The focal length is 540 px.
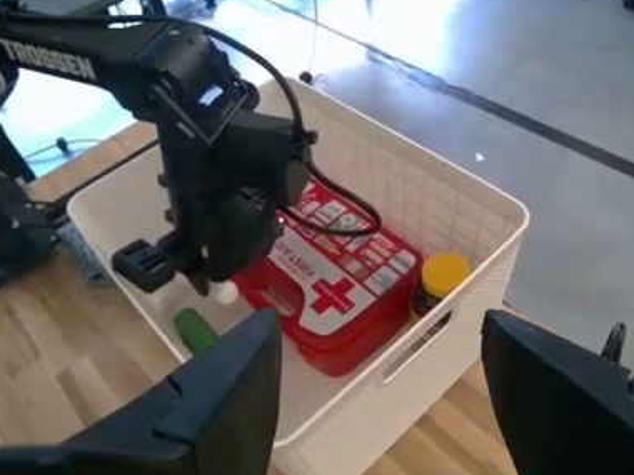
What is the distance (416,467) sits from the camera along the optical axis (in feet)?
1.75

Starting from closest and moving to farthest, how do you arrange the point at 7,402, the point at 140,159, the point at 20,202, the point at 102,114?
the point at 140,159 < the point at 7,402 < the point at 20,202 < the point at 102,114

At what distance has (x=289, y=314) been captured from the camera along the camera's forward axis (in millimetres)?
597

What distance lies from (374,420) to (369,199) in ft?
0.89

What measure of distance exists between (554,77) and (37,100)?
2.48 meters

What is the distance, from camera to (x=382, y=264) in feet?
1.94

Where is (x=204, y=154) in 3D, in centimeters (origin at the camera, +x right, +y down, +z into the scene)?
(-9.1, -6.8, 44.1)

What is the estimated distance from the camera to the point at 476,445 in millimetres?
537

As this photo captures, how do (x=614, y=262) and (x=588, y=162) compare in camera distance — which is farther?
(x=588, y=162)

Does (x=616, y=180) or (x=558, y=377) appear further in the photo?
(x=616, y=180)

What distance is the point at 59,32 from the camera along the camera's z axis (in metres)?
0.44

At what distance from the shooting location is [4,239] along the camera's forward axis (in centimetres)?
78.1

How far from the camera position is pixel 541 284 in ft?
5.43

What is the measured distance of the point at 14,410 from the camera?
65.8 cm

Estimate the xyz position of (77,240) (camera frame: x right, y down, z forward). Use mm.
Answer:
(-339, 5, 774)

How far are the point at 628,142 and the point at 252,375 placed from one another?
2295 millimetres

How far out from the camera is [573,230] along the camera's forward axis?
176.9 centimetres

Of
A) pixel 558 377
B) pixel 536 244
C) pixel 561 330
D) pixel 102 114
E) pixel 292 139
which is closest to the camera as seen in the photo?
pixel 558 377

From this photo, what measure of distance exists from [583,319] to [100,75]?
4.997 ft

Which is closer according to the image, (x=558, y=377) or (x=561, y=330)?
(x=558, y=377)

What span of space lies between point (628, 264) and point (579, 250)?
0.14 m

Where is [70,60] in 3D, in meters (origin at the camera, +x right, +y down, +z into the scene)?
(-0.193, -0.139, 0.427)

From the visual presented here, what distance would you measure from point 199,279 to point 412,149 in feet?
0.81
